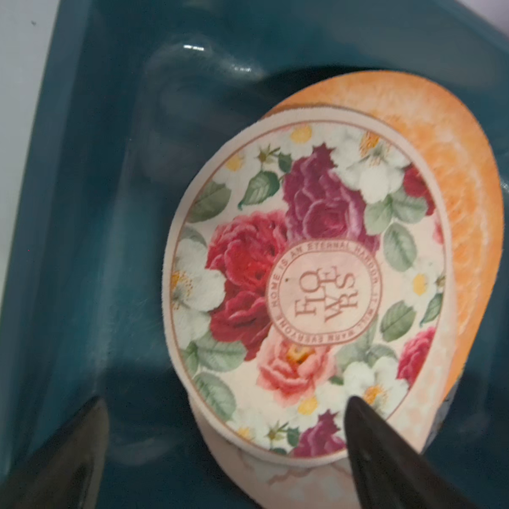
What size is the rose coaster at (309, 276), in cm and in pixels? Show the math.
True span ≈ 18.1 cm
Opposite edges: (296, 109), (319, 465)
Apparent span = √((319 − 296)² + (465 − 109)²) = 357 px
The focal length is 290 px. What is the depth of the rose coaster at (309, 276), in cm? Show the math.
Depth = focal length × true span / apparent span = 290 × 18.1 / 357 = 14.7 cm
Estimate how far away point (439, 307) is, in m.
0.18
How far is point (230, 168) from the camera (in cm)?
14.7
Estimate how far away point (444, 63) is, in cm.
14.8
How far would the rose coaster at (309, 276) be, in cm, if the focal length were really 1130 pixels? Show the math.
Depth = focal length × true span / apparent span = 1130 × 18.1 / 357 = 57.3 cm
